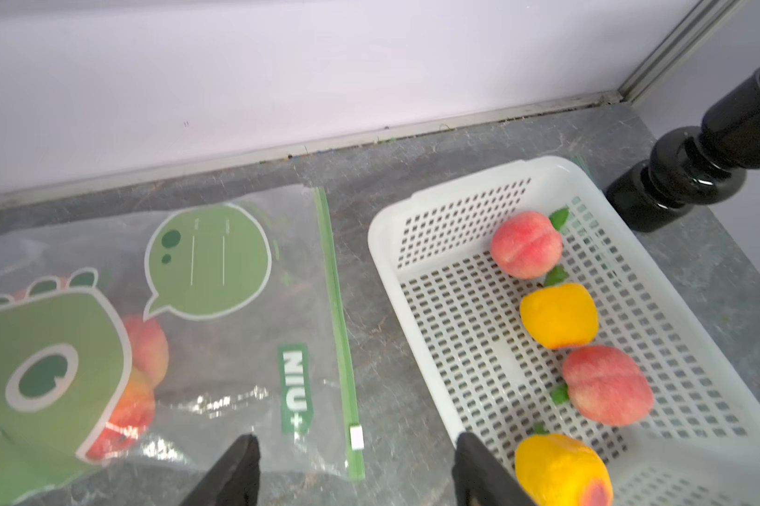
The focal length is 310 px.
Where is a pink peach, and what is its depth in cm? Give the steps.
Location: (527, 242)
Endpoints: (507, 220), (546, 272)
Apparent span = √((546 − 507)² + (272 − 220)²) = 65 px
True span ≈ 7.0 cm
Distance = focal length × true span / apparent span = 310 × 7.0 / 65 = 33.4 cm
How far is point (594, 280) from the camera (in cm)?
34.0
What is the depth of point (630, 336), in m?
0.331
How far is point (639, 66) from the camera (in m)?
0.559
